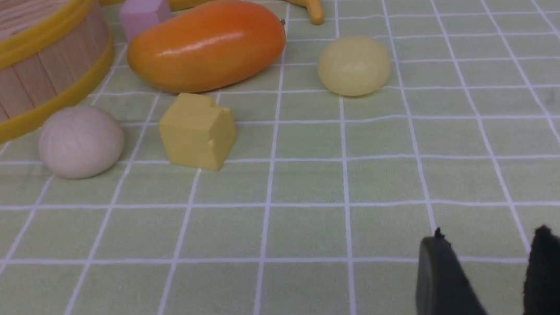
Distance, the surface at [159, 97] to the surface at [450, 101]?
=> The distance is about 8.9 inches.
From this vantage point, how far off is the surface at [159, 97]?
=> About 15.2 inches.
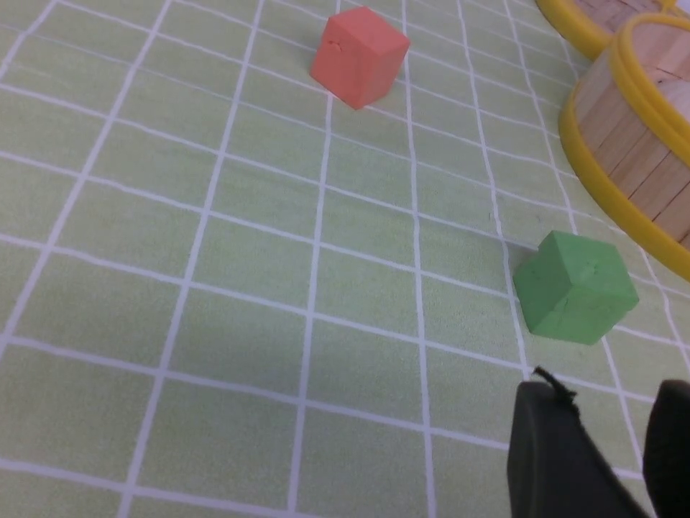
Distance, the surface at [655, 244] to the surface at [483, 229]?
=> The distance is about 4.4 inches.
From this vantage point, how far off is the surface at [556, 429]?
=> About 3.6 inches.
